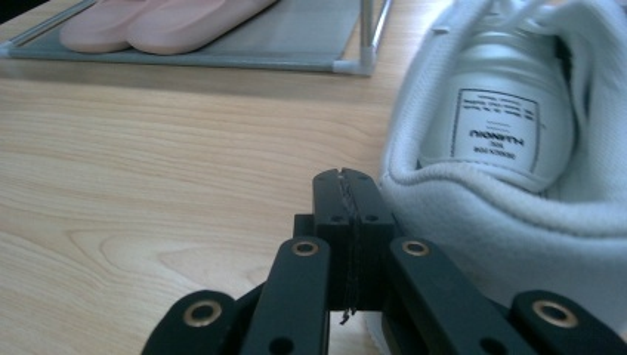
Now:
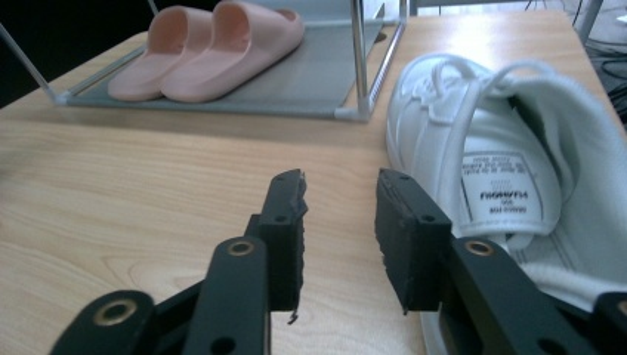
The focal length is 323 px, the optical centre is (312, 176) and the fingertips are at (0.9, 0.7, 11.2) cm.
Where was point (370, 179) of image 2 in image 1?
[379, 138]
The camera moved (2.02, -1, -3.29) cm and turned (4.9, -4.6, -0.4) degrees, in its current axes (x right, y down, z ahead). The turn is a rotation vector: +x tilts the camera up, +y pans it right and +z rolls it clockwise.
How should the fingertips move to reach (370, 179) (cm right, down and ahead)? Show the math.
In image 1: (379, 138)
Lens distortion: small
With the camera's turn undone = (379, 138) rotated by (-4.9, 4.6, 0.4) degrees = (406, 166)
Shift in x = 406 − 370 = 36 px
Pixels from centre = 406 − 312 = 94 px
Depth = (focal length × move right − pixels from centre × move ahead) ÷ shift = (323 × 2.02 − 94 × (-3.29)) ÷ 36 = (652.46 − (-309.26)) ÷ 36 = 961.72 ÷ 36 = 26.7 cm
Right of the camera = (x − centre x) × depth ÷ focal length = (370 − 312) × 26.7 ÷ 323 = 4.8 cm
Down from the camera = (y − centre y) × depth ÷ focal length = (179 − 176) × 26.7 ÷ 323 = 0.2 cm
From the fingertips = (right, down, depth) − fingertips = (4.8, 0.2, 26.7) − (0.9, 0.7, 11.2) = (3.9, -0.5, 15.5) cm
Between the fingers? no
